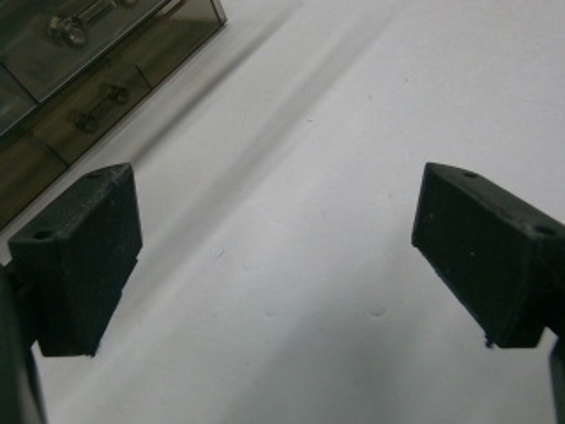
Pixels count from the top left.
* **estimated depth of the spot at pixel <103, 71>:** 212 millimeters
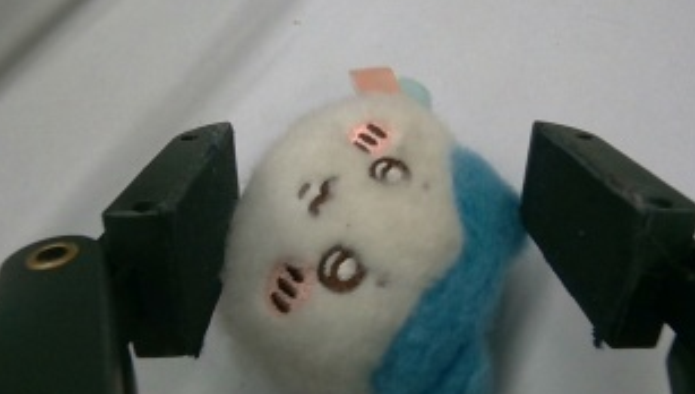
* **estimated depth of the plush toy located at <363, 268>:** 87 millimeters
